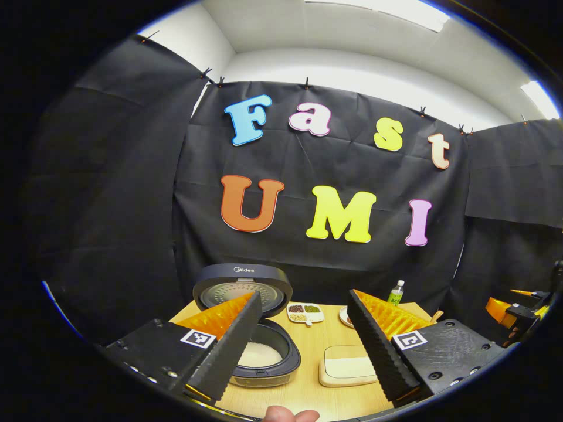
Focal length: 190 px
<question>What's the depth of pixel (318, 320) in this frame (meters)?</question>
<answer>around 0.618 m</answer>
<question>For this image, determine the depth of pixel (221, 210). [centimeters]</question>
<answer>around 89.4 cm</answer>
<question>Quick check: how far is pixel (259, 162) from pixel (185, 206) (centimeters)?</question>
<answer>around 45.6 cm</answer>
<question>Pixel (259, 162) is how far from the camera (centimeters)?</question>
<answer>around 89.8 cm</answer>
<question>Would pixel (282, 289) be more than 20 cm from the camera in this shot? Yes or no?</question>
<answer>yes</answer>
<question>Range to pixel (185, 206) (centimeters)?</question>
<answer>around 86.9 cm</answer>
